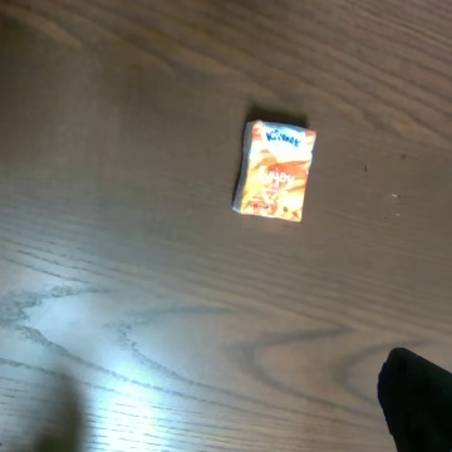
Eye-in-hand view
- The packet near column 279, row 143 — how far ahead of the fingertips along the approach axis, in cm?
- approximately 23.5 centimetres
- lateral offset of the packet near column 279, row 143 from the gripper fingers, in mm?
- 73 millimetres to the right
